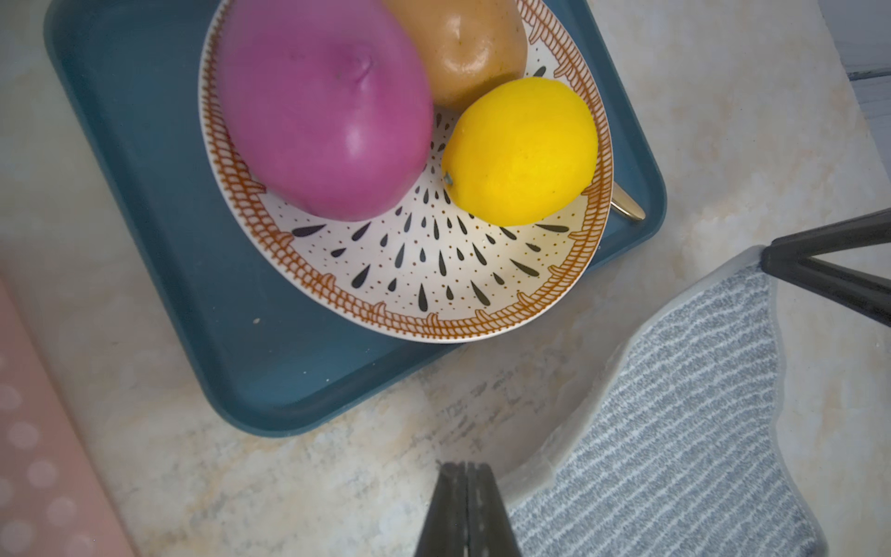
Could you estimate how far the lemon located at (521, 154) is from the camera? Roughly is fine.
Answer: approx. 14 centimeters
How wide is the lemon located at (521, 154) where the fingers would close on it? Roughly is fine.
Answer: approx. 8 centimeters
